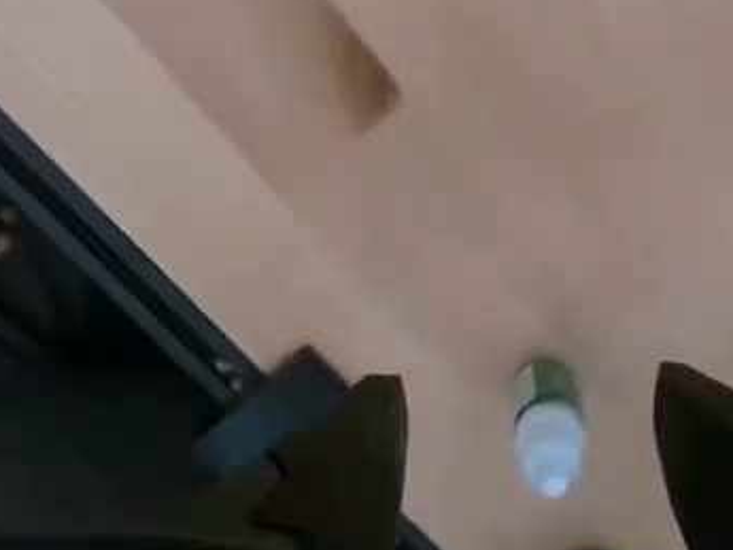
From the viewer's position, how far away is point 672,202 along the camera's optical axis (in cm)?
17.7

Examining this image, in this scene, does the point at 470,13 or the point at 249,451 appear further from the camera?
the point at 249,451

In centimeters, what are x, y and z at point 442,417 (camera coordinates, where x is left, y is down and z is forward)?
(-2.4, 4.4, 21.5)

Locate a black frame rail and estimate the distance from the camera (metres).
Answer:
(120,272), 0.211 metres

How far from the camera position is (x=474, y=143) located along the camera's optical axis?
0.181 metres

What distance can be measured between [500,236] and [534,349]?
37 millimetres

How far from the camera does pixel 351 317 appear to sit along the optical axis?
207mm

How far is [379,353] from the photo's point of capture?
0.210m

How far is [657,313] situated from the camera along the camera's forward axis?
18.9cm

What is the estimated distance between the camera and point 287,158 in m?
0.193

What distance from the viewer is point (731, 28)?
158 mm

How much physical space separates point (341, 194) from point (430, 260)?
3.1cm

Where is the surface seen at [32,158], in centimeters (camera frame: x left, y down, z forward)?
(9.1, -3.2, 20.5)

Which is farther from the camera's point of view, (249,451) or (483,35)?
(249,451)

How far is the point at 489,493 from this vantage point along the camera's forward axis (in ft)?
0.730

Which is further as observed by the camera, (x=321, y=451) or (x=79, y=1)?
(x=79, y=1)

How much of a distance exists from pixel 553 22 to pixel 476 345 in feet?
0.304

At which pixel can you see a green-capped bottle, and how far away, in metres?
(549, 430), 0.172 metres

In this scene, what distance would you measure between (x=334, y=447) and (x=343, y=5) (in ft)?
0.430
